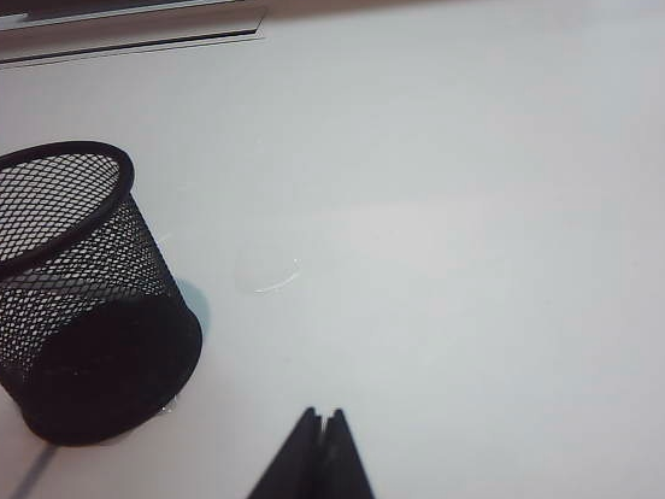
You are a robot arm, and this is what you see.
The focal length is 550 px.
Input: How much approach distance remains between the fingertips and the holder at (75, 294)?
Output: Around 0.098 meters to go.
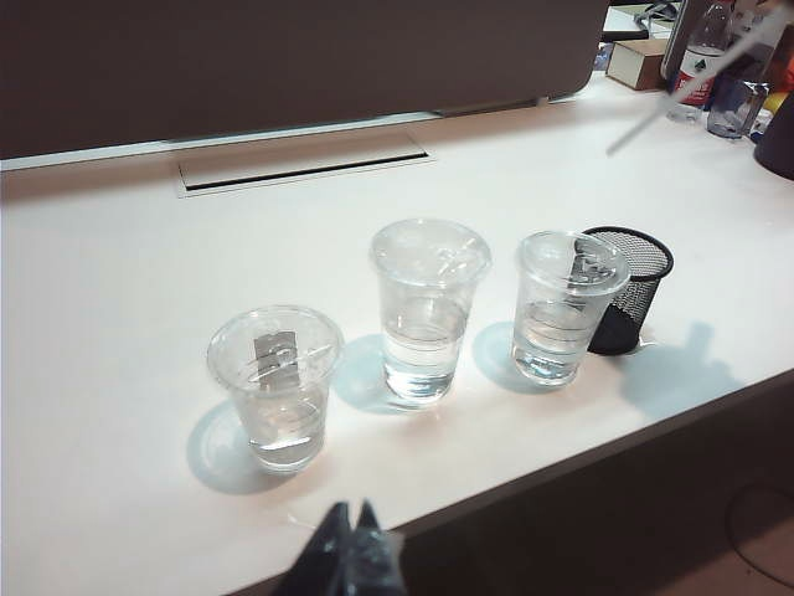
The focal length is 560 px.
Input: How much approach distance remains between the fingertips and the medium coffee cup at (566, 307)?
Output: Around 0.335 meters to go.
